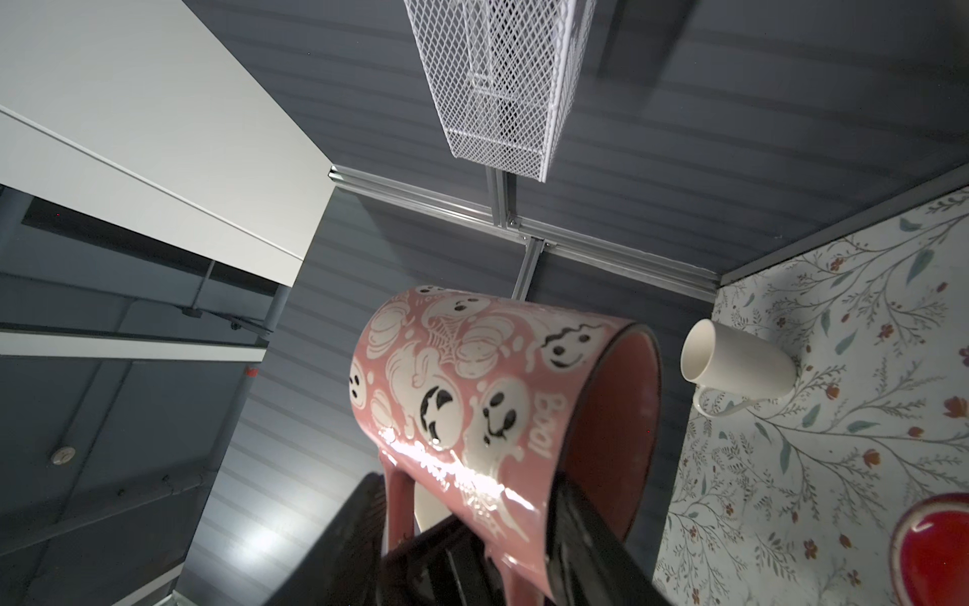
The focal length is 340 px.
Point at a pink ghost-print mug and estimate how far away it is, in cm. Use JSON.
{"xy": [499, 392], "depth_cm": 9.0}
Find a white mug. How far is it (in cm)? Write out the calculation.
Location: (728, 360)
Edge pixels: (722, 324), (750, 404)
Apparent size = sqrt((750 - 722)**2 + (404 - 324)**2) = 85 px
Physical size ~ 10.7 cm
Depth = focal length * physical size / apparent size = 340 * 10.7 / 85 = 42.8 cm
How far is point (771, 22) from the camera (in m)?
0.272
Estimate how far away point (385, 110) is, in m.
0.573
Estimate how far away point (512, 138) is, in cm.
30.4
